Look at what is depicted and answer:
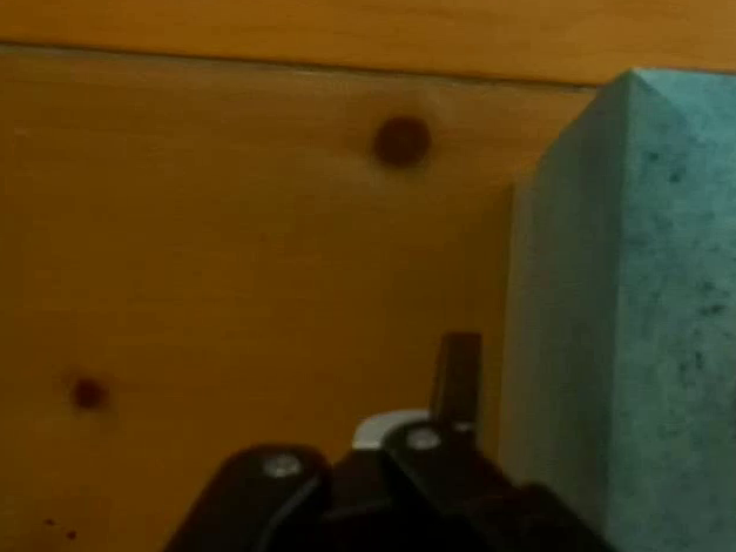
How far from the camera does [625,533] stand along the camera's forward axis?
14.8 centimetres

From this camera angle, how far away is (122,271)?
284 millimetres

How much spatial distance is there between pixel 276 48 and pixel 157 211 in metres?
0.064

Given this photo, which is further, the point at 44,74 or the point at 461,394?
the point at 44,74

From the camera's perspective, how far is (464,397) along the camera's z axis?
0.136 m

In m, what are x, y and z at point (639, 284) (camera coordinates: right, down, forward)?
(0.049, 0.002, 0.151)

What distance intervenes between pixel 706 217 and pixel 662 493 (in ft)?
0.165

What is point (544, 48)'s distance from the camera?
0.925 ft

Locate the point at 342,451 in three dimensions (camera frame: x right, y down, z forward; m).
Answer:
(-0.008, 0.056, 0.282)

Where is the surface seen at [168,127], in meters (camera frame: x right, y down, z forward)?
(-0.061, -0.047, 0.284)

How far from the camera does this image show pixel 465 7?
28.2 centimetres

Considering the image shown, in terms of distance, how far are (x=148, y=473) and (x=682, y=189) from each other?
0.198m

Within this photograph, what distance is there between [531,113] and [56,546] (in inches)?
7.92

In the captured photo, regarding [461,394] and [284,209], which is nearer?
[461,394]

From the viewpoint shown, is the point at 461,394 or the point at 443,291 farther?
the point at 443,291

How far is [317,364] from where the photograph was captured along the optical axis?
283mm

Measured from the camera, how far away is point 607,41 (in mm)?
282

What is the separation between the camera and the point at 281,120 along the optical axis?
0.283 metres

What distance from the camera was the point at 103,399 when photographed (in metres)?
0.283

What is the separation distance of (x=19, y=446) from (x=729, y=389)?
0.717 feet

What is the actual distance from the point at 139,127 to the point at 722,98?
18.9 cm
